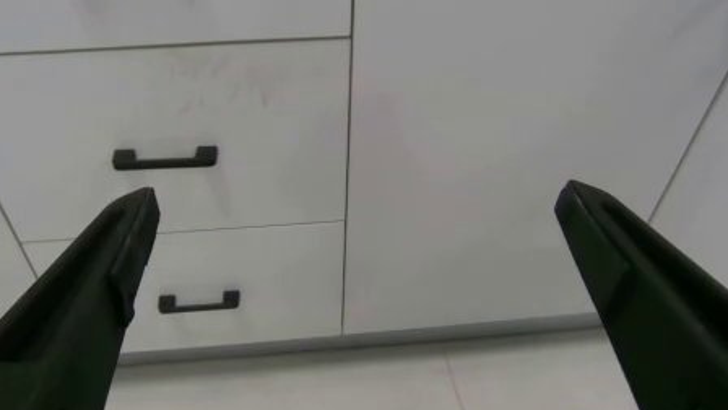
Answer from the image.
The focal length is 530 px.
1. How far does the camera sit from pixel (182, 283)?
25.4 inches
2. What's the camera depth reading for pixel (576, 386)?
32.8 inches
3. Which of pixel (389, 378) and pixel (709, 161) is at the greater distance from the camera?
Pixel (389, 378)
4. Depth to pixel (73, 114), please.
19.4 inches
